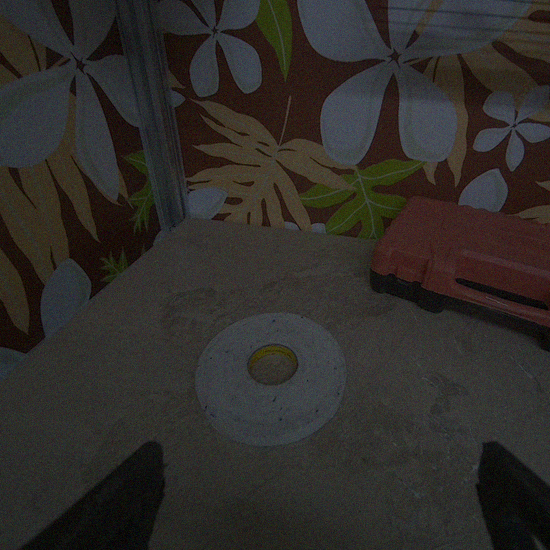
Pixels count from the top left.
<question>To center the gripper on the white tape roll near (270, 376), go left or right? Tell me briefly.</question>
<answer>It's left for the white tape roll near (270, 376).</answer>
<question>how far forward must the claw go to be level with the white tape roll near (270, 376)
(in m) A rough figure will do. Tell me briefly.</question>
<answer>0.14 m more.</answer>
